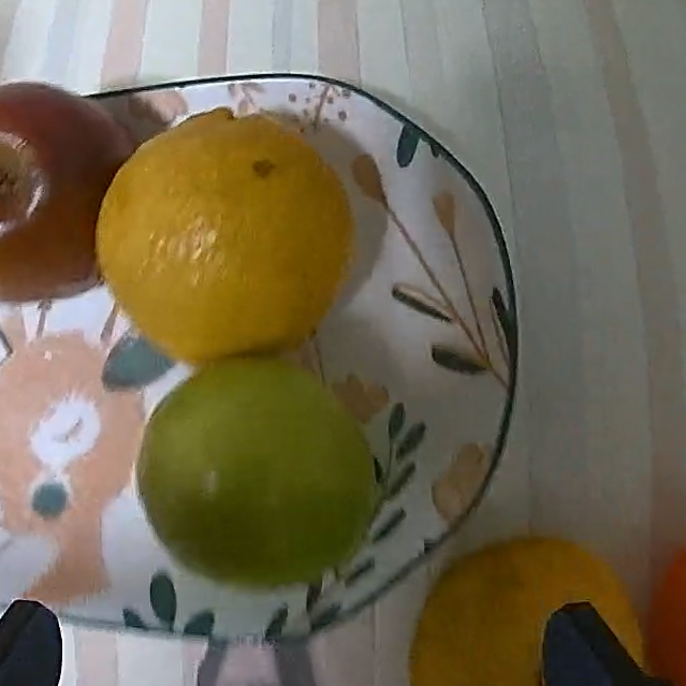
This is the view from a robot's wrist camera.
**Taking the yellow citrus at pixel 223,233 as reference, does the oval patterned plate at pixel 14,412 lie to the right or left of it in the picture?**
left

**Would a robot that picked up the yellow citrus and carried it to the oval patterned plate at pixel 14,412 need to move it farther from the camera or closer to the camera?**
farther

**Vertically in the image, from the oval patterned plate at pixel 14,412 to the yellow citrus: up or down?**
up

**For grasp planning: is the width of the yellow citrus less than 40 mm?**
nope

